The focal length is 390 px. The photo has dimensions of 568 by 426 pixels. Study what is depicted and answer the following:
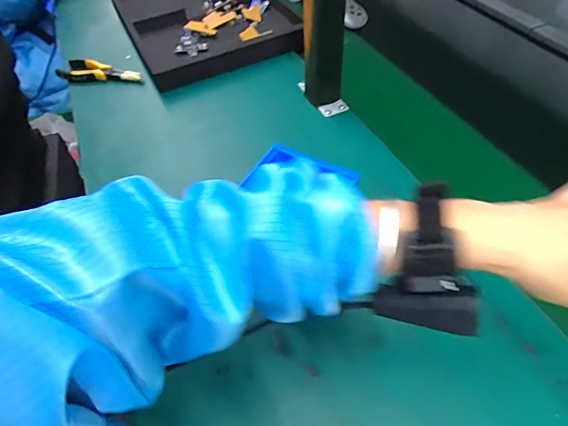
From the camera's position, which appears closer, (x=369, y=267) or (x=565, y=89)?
(x=369, y=267)

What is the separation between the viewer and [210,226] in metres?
0.263

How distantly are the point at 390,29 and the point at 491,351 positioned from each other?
733 millimetres

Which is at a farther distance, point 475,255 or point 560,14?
point 560,14

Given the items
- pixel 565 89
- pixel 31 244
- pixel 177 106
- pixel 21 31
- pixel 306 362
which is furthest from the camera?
pixel 565 89

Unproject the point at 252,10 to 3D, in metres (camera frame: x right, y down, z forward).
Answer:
(-0.064, -0.405, 0.790)

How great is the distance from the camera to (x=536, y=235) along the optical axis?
0.233 metres

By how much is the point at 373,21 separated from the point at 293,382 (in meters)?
0.723

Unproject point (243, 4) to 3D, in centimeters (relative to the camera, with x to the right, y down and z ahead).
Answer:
(-8.0, -41.3, 78.0)

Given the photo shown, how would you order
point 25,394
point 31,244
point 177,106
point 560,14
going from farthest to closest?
point 560,14 → point 177,106 → point 31,244 → point 25,394

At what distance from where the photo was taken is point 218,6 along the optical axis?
30.99 inches

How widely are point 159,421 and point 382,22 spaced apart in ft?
2.671

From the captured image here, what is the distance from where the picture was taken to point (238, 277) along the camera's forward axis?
257mm

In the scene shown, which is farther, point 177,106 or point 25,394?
point 177,106

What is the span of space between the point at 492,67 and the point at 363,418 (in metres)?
0.997

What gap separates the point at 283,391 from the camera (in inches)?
14.26

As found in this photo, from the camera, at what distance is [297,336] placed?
37.3 cm

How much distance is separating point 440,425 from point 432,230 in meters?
0.195

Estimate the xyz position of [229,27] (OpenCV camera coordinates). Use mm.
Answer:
(-105, -357, 759)

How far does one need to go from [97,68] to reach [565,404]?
0.759 m

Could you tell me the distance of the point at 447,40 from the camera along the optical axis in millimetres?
944

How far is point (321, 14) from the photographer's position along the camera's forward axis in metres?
0.520

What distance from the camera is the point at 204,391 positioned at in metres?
0.358
